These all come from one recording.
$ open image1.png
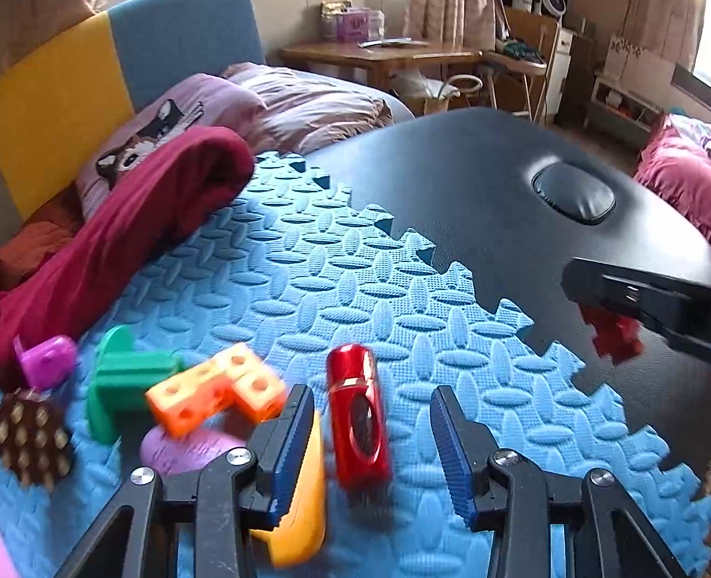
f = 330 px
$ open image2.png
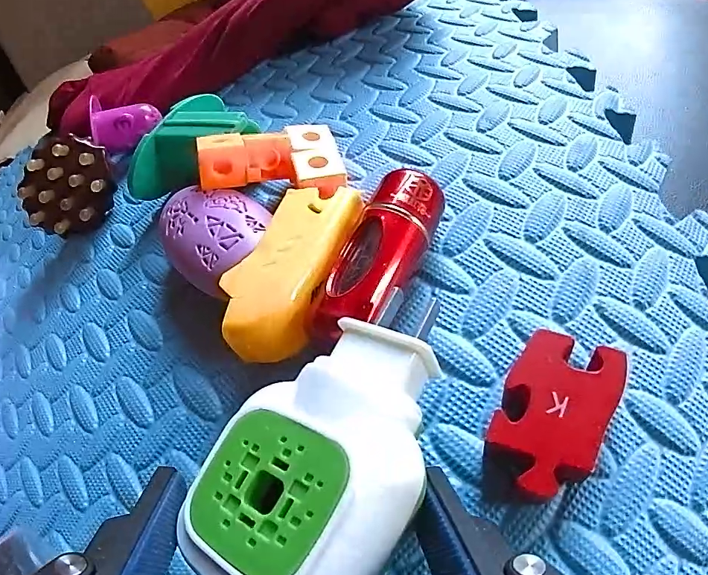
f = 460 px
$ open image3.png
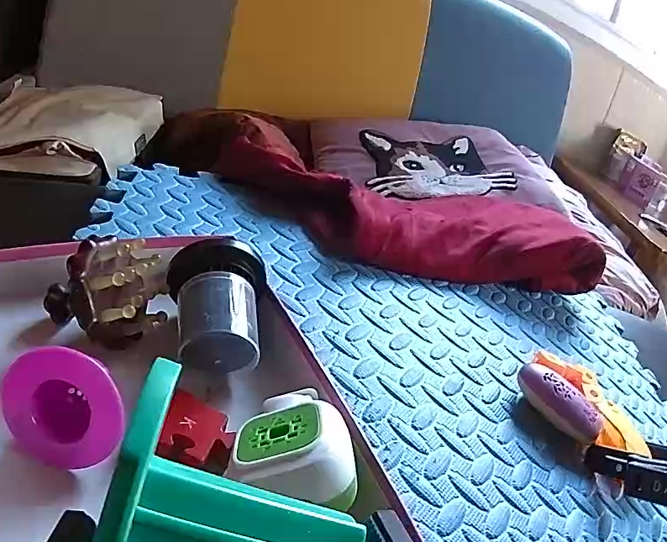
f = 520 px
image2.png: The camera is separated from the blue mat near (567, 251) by 156 mm.
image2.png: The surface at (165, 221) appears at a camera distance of 183 mm.
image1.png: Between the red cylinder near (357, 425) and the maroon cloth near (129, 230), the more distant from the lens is the maroon cloth.
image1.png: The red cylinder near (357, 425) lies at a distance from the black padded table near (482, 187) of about 279 mm.
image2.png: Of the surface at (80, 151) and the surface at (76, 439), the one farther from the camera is the surface at (80, 151).
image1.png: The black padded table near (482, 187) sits 320 mm from the camera.
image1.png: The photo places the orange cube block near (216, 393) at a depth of 147 mm.
